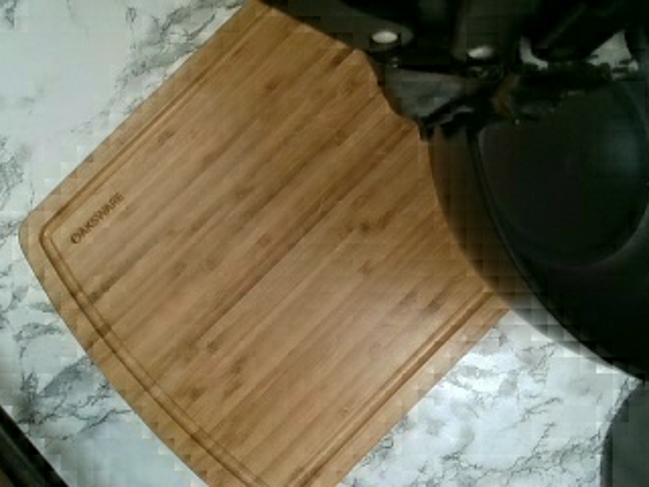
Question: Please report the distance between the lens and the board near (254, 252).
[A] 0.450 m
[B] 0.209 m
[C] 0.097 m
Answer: A

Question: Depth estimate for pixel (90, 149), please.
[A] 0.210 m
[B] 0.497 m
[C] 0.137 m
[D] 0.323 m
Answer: B

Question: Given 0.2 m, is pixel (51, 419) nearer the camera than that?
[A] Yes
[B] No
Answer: B

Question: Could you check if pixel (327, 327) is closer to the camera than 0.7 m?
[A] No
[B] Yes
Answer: B

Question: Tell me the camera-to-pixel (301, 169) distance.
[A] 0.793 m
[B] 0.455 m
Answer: B

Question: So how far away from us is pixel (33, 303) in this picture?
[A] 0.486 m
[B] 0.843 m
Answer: A

